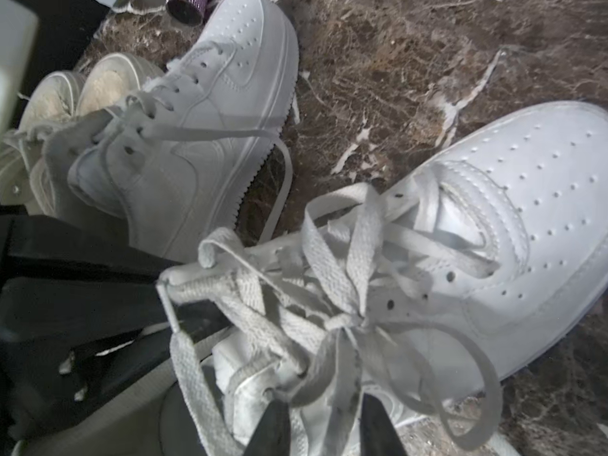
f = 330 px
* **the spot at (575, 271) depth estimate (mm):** 125
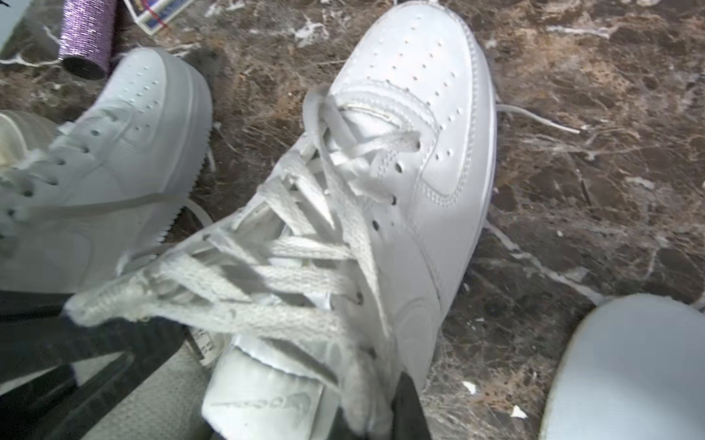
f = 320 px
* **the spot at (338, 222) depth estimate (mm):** 107
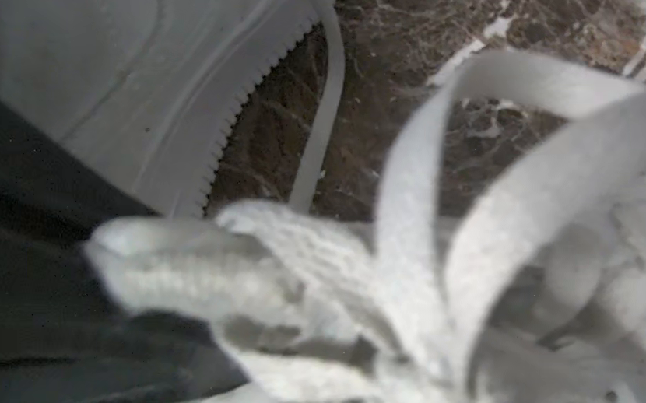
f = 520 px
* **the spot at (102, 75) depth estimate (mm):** 173
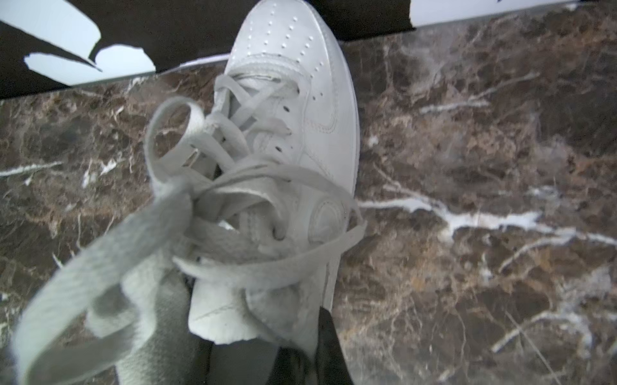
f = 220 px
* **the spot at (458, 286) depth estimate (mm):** 149
